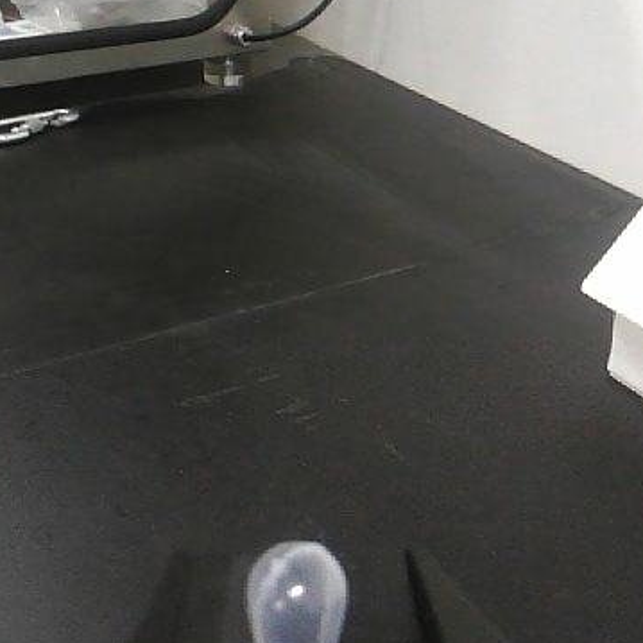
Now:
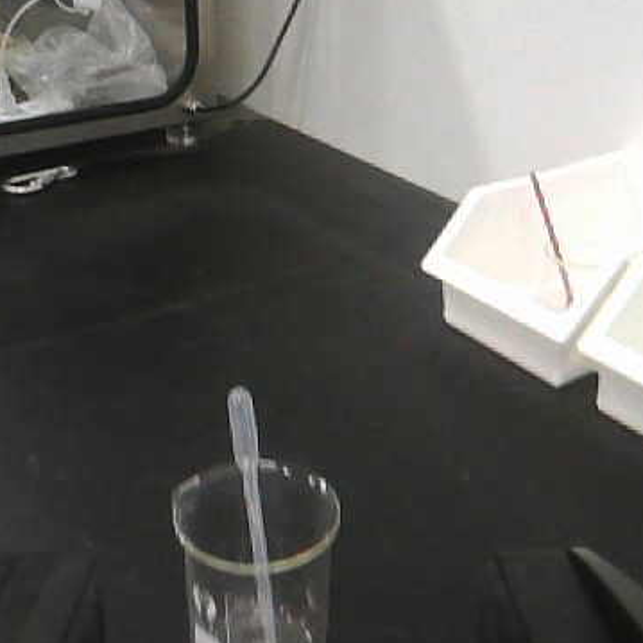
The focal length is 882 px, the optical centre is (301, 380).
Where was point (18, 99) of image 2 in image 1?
[7, 16]
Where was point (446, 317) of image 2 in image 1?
[612, 366]
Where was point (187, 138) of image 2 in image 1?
[229, 77]
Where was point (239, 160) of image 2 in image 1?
[296, 108]
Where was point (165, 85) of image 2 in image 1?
[204, 3]
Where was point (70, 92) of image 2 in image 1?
[76, 8]
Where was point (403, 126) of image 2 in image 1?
[527, 68]
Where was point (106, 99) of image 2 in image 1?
[124, 19]
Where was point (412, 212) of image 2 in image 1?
[543, 193]
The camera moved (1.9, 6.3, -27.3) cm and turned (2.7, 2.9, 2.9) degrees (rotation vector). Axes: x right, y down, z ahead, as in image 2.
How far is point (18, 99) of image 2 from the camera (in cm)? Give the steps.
Match in image 1: (7, 16)
Lens distortion: small
Corrected for the turn = (7, 16) rotated by (-2.7, -2.9, -2.9) degrees = (-55, 74)
Parallax in x = -55 − 18 = -73 px
Pixels from centre = -55 − 301 = -356 px
Depth = (focal length × move right − pixels from centre × move ahead) ÷ parallax = (882 × 1.9 − (-356) × (-27.3)) ÷ (-73) = (1675.8 − 9718.8) ÷ (-73) = -8043 ÷ (-73) = 110.2 cm
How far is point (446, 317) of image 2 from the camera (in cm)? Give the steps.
Match in image 1: (612, 366)
Lens distortion: small
Corrected for the turn = (612, 366) rotated by (-2.7, -2.9, -2.9) degrees = (563, 393)
Parallax in x = 563 − 446 = 117 px
Pixels from centre = 563 − 301 = 262 px
Depth = (focal length × move right − pixels from centre × move ahead) ÷ parallax = (882 × 1.9 − 262 × (-27.3)) ÷ 117 = (1675.8 − (-7152.6)) ÷ 117 = 8828.4 ÷ 117 = 75.5 cm
